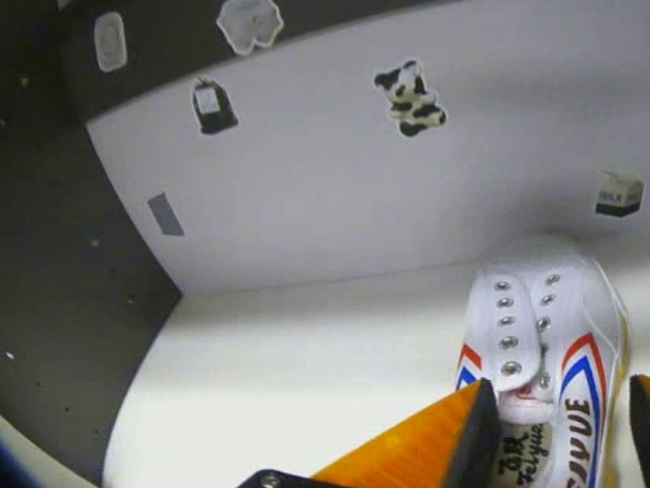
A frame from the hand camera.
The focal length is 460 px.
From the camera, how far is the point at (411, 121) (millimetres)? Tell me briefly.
Looking through the camera, the point at (411, 121) is about 301 millimetres away.
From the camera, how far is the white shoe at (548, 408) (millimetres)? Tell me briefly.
Looking through the camera, the white shoe at (548, 408) is about 166 millimetres away.
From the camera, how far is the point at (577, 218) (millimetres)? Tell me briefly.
Looking through the camera, the point at (577, 218) is about 308 millimetres away.
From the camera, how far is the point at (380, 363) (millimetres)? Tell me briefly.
Looking through the camera, the point at (380, 363) is about 306 millimetres away.
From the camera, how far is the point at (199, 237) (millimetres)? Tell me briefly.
Looking through the camera, the point at (199, 237) is about 441 millimetres away.
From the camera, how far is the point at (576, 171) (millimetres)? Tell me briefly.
Looking through the camera, the point at (576, 171) is about 284 millimetres away.
